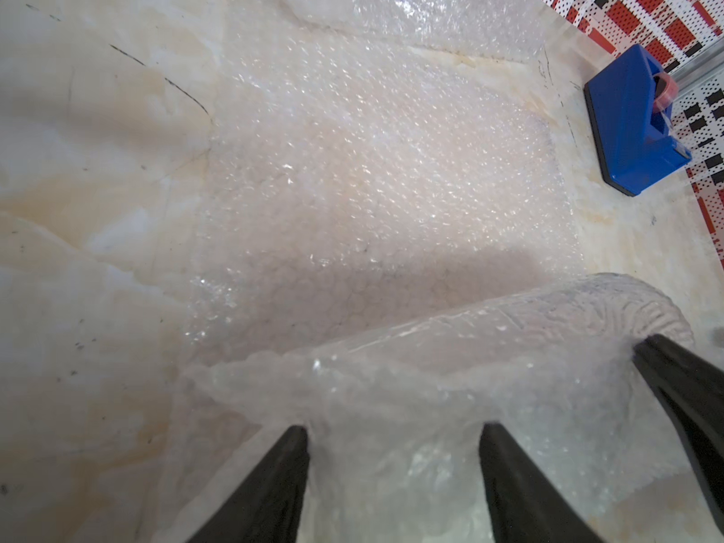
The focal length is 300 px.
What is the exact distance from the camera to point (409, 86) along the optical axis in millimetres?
231

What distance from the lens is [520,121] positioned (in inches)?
11.27

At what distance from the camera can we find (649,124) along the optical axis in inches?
11.97

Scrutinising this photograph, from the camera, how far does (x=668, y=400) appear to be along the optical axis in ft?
0.383

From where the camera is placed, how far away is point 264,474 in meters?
0.076

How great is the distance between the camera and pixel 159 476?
0.119m

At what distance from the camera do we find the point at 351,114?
20.0 centimetres

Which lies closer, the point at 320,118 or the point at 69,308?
the point at 69,308

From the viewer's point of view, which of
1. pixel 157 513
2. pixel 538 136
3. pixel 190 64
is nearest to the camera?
pixel 157 513

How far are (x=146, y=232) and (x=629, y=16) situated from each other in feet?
2.437

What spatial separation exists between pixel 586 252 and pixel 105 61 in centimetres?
36.2

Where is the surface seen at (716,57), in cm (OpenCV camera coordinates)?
(64.8, -36.8, 48.6)

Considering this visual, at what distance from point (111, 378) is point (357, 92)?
0.639 ft

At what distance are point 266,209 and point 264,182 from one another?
0.015 metres

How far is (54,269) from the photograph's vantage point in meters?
0.125

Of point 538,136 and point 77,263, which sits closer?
point 77,263

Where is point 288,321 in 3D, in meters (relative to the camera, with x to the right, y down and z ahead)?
(-0.034, 0.022, 0.150)

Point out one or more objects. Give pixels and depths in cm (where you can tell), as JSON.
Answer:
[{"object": "bubble wrap", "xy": [396, 390]}, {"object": "table", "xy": [49, 235], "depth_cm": 12.7}, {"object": "blue tape dispenser", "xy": [631, 122], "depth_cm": 31.4}, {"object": "clear glass vase", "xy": [542, 329]}]
